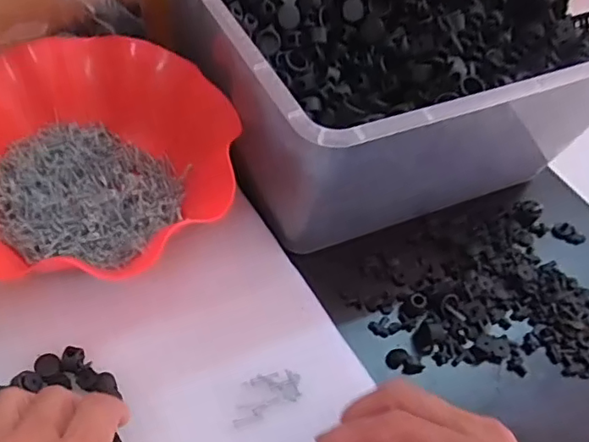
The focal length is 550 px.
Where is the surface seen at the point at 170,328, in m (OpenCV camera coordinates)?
(-0.085, 0.074, 0.360)

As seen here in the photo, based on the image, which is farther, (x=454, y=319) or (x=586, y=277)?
(x=586, y=277)

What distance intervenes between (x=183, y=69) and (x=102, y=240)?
0.487 feet

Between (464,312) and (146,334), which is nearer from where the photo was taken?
(146,334)

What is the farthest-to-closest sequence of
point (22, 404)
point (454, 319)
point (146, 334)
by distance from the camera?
point (454, 319) → point (146, 334) → point (22, 404)

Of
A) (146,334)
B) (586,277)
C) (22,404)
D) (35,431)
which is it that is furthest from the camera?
(586,277)

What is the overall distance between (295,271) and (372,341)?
0.074 metres

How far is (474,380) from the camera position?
0.395 m

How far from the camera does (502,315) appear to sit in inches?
16.88

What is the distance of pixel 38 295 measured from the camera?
1.130 feet

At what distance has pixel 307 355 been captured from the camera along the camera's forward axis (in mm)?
366

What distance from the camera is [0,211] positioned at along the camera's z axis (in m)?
0.381

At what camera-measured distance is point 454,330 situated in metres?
0.410

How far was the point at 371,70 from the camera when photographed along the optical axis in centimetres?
40.3

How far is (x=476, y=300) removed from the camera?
0.429 m

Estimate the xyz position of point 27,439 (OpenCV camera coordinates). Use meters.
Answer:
(-0.122, 0.099, 0.224)

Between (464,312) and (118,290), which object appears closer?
(118,290)

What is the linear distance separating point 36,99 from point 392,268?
0.311 meters

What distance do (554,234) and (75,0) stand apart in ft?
1.368

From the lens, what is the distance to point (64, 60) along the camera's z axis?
1.445 feet

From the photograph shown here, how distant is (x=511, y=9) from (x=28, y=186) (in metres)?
0.377

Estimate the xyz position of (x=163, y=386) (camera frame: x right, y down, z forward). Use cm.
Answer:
(-8.4, 10.7, 33.3)

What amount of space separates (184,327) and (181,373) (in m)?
0.034
